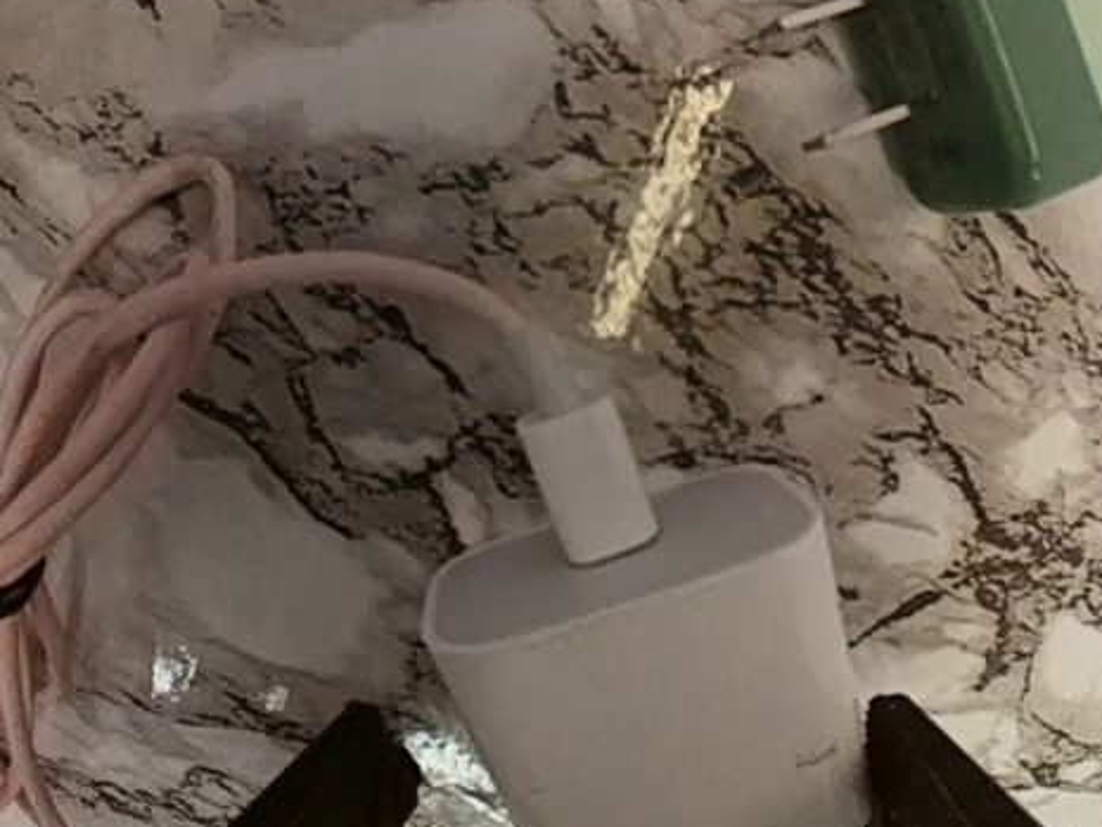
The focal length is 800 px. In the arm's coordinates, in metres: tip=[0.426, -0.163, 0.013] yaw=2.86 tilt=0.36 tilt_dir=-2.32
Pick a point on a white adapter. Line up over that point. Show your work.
White adapter: pixel (657, 693)
Going straight down, the gripper lands at: (629, 745)
Error right in the image ≈ 0.001 m
Error up in the image ≈ 0.019 m
Image right, in the arm's axes = (cos(yaw), sin(yaw)) = (cos(2.86), sin(2.86)) = (-0.961, 0.278)
Image up, in the arm's axes = (-sin(yaw), cos(yaw)) = (-0.278, -0.961)
Move = error right · image right + error up · image up = 0.001 · (-0.961, 0.278) + 0.019 · (-0.278, -0.961) = (-0.006, -0.018) m
Goal = tip + move = (0.426, -0.163) + (-0.006, -0.018) = (0.420, -0.181) m
Distance to move = √((-0.006)² + (-0.018)²) = 0.019 m
Already lined up (within 0.02 m)? 0.019 < 0.02, so yes
